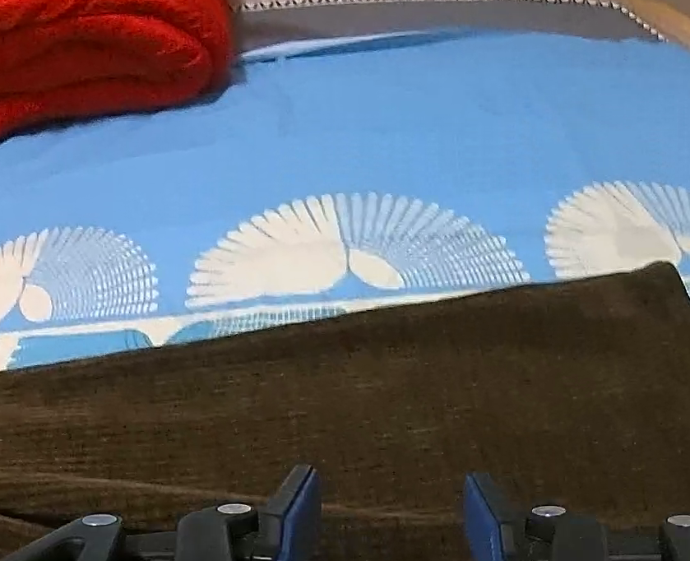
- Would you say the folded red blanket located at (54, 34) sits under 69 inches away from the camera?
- Yes.
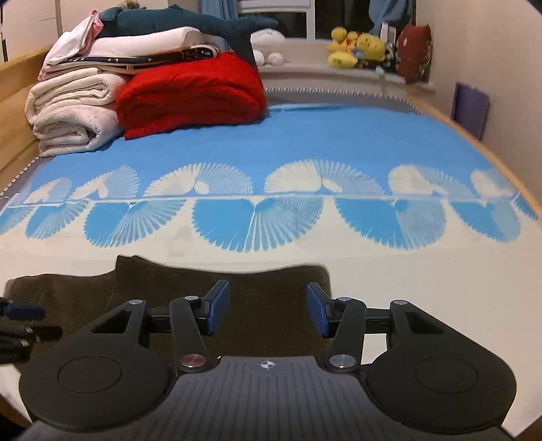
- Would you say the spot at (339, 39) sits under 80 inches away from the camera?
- Yes.
